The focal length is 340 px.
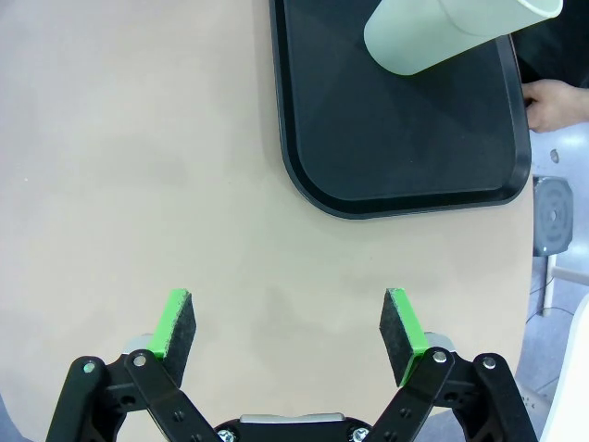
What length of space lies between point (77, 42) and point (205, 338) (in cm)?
29.1

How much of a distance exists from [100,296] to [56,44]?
23.6cm

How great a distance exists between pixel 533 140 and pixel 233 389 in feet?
5.560

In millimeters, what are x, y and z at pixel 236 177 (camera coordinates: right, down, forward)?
(-46, -34, 260)

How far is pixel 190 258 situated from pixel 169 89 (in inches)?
5.48

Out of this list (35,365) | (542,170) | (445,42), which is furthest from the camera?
(542,170)

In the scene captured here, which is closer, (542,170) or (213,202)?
(213,202)

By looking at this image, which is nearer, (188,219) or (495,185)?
(188,219)

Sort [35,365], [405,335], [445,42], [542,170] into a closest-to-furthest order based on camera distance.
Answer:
[405,335] < [445,42] < [35,365] < [542,170]

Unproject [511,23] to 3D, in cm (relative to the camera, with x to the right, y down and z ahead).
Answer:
(12.0, -11.0, 13.3)

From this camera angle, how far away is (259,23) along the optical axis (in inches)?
10.00

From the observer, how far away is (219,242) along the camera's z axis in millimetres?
261

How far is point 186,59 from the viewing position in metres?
0.246

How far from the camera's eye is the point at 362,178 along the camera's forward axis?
0.895 feet

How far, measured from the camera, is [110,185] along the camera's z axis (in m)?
0.242

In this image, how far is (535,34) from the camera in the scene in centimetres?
31.6

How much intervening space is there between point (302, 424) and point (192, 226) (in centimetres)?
20.6

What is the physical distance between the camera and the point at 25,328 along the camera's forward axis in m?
0.231

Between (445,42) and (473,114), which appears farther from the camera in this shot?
(473,114)

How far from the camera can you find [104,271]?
245 millimetres

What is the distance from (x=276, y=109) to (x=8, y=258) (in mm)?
280

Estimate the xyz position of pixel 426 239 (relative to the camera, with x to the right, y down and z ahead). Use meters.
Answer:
(0.121, 0.017, 0.292)

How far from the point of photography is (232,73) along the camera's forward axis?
0.254 m
